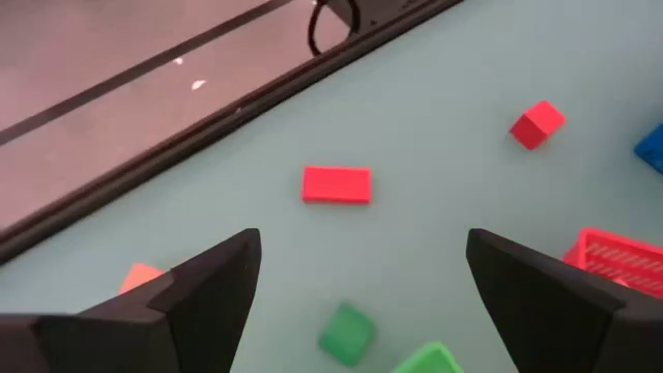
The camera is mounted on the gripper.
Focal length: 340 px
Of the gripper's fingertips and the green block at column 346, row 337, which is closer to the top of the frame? The gripper's fingertips
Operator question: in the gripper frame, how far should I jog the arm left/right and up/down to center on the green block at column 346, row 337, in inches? 0.1 to the left, 5.1 down
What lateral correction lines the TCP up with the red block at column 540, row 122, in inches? 7.1 to the right
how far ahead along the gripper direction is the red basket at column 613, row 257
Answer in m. 0.117
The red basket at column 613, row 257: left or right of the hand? right
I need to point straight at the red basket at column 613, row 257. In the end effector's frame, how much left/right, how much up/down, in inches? 7.7 to the right, 2.9 down
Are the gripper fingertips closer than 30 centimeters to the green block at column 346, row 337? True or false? True
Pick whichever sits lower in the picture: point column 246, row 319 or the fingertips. Point column 246, row 319
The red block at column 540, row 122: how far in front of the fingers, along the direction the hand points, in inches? 8.5
